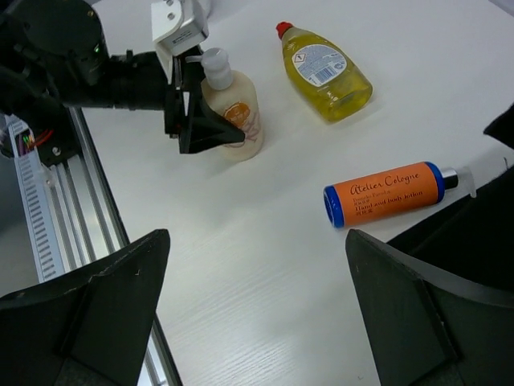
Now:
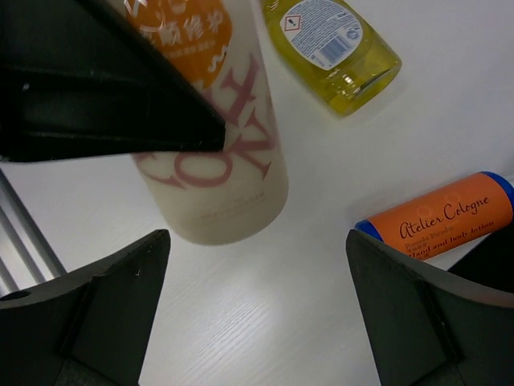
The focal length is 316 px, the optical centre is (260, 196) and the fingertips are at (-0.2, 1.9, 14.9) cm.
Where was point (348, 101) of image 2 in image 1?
[330, 107]
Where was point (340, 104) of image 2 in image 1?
[326, 111]
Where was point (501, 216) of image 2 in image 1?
[428, 188]
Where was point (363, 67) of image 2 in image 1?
[342, 86]
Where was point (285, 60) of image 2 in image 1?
[293, 82]
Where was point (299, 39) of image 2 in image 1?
[302, 67]
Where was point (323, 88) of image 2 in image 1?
[314, 99]
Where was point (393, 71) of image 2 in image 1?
[365, 91]
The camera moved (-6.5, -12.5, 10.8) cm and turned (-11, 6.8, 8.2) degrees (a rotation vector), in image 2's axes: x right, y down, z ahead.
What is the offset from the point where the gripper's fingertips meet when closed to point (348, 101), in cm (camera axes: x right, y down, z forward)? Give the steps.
Same point in image 1: (330, 107)
Lens distortion: small
Corrected for the turn = (330, 107) rotated by (11, -6.8, -8.2) degrees = (277, 32)
Disparity in x = 277 - 348 = -71 px
Pixels from centre = 277 - 260 = 17 px
Depth = (focal length × move right - pixels from centre × move ahead) / disparity = (316 × (-6.5) - 17 × 10.8) / (-71) = (-2054 - 183.6) / (-71) = -2237.6 / (-71) = 31.5 cm
Right of the camera ≈ 8.9 cm
Down from the camera ≈ -9.5 cm
From the fingertips = (right, down, depth) - fingertips = (8.9, -9.5, 31.5) - (-0.2, 1.9, 14.9) = (9.1, -11.4, 16.6) cm
Is that point where the fingertips would close? no
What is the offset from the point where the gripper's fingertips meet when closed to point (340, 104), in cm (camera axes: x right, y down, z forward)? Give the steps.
Same point in image 1: (326, 111)
Lens distortion: small
Corrected for the turn = (326, 111) rotated by (11, -6.8, -8.2) degrees = (273, 37)
Disparity in x = 273 - 340 = -67 px
Pixels from centre = 273 - 260 = 13 px
Depth = (focal length × move right - pixels from centre × move ahead) / disparity = (316 × (-6.5) - 13 × 10.8) / (-67) = (-2054 - 140.4) / (-67) = -2194.4 / (-67) = 32.8 cm
Right of the camera = (x - centre x) × depth / focal length = (340 - 260) × 32.8 / 316 = 8.3 cm
Down from the camera = (y - centre y) × depth / focal length = (104 - 196) × 32.8 / 316 = -9.5 cm
From the fingertips = (right, down, depth) - fingertips = (8.3, -9.5, 32.8) - (-0.2, 1.9, 14.9) = (8.5, -11.4, 17.9) cm
Is that point where the fingertips would close? no
